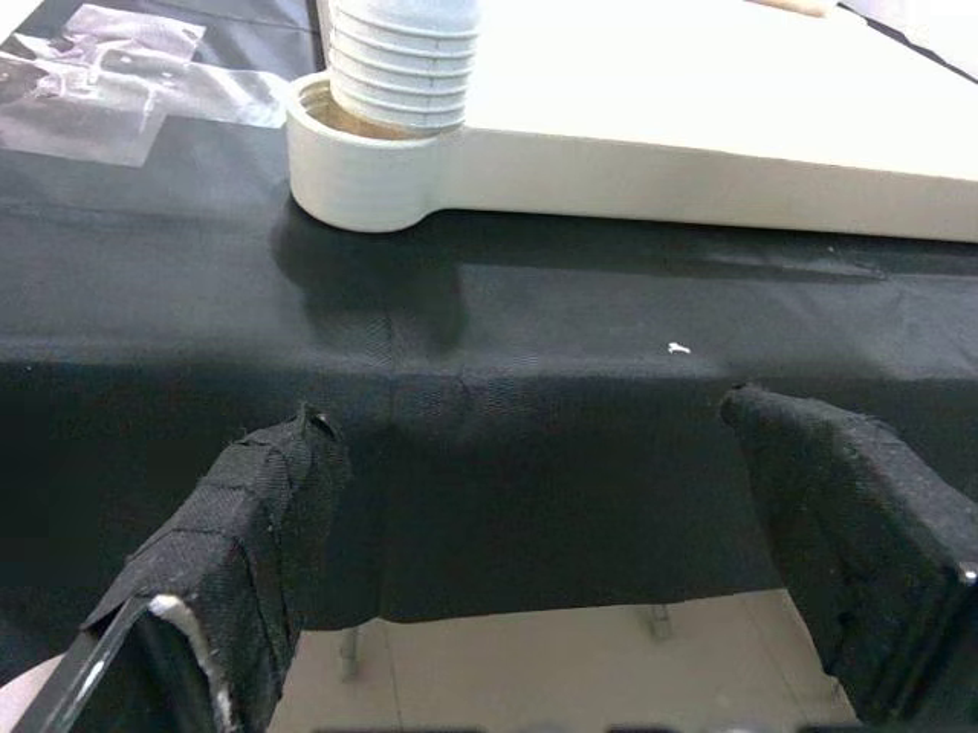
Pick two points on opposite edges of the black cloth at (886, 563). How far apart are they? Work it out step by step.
Physical span ~ 3.5 cm
Opposite edges: (831, 405), (929, 683)
Span in pixels = sqrt((929 - 831)**2 + (683 - 405)**2) = 295 px
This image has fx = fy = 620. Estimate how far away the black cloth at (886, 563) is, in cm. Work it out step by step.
Distance = focal length * physical span / span in pixels = 620 * 3.5 / 295 = 7.4 cm
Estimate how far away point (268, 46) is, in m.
0.322
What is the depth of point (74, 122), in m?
0.232
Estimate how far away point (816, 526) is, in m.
0.080
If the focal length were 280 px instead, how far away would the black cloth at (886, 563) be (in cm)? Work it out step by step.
Distance = focal length * physical span / span in pixels = 280 * 3.5 / 295 = 3.3 cm
